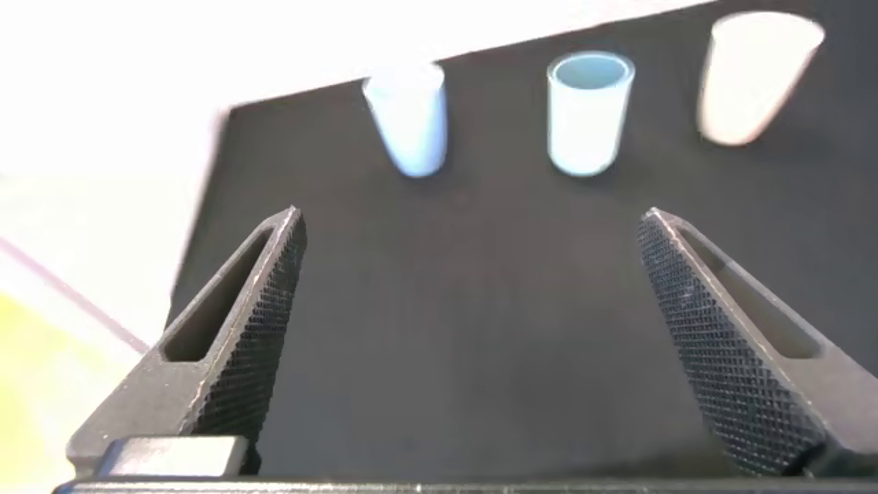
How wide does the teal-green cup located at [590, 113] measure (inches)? 2.8 in
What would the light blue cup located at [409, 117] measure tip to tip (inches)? 4.6 in
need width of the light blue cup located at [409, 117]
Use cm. 7.4 cm
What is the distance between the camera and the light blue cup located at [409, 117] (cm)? 43.3 cm
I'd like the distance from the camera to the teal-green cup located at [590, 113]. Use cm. 39.2 cm
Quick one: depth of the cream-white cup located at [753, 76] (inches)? 15.1 in
